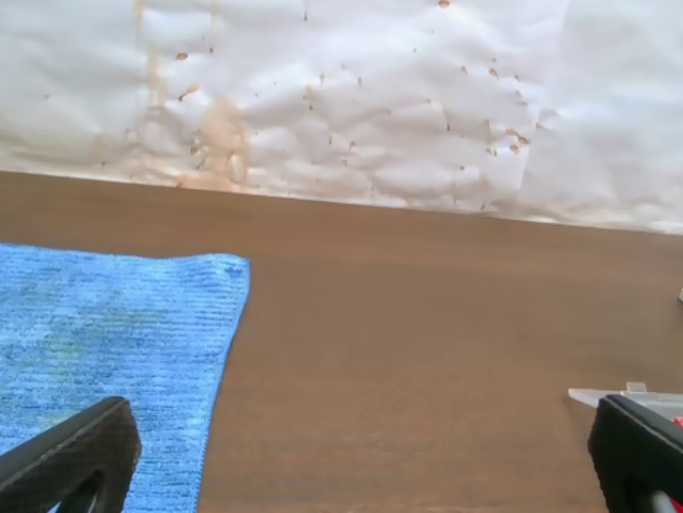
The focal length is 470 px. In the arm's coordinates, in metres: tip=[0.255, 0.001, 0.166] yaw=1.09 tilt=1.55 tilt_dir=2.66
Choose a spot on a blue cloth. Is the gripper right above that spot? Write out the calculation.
Blue cloth: pixel (44, 330)
Spot straight below the gripper: below the image
Error right in the image ~ -0.222 m
Error up in the image ~ 0.196 m
Image right, in the arm's axes = (cos(yaw), sin(yaw)) = (cos(1.09), sin(1.09)) = (0.462, 0.887)
Image up, in the arm's axes = (-sin(yaw), cos(yaw)) = (-0.887, 0.462)
Move = error right * image right + error up * image up = -0.222 * (0.462, 0.887) + 0.196 * (-0.887, 0.462) = (-0.276, -0.106) m
Target = tip + move = (0.255, 0.001) + (-0.276, -0.106) = (-0.021, -0.105) m
Length of the move = sqrt((-0.276)**2 + (-0.106)**2) = 0.296 m
Lined up (within 0.02 m)? 0.296 >= 0.02, so no
